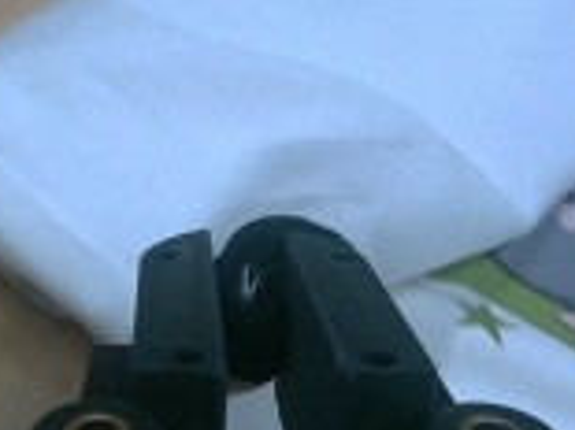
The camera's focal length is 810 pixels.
In the actual world, pixel (491,320) is how far from the shirt at (417,68)? No need to be exact.
Answer: It's about 6 centimeters.
How far away does the shirt at (417,68) sit from the point where this was shot? No need to be exact.
Answer: 19 centimeters or so.
Can you tell how far pixel (328,239) is from the camera? No need to be exact.
Answer: The depth is 11 centimeters.
What is the distance between the camera and pixel (94,305)? No need to be exact.
Answer: 13 centimeters from the camera.
Say whether pixel (320,361) is located less than 4 centimeters from the camera that shot this. (yes/no)
Answer: No
how far is pixel (328,239) from pixel (335,94) in real life
No need to be exact.
Answer: Roughly 7 centimeters in a straight line.
In this picture, how far from the camera is pixel (202,146)? No need to be exact.
Answer: Pixel (202,146) sits about 15 centimeters away.
